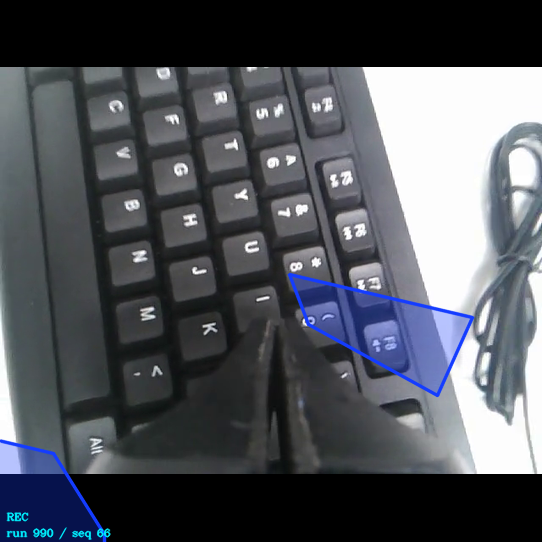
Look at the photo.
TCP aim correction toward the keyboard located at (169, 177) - Left: 4 cm and up: 5 cm
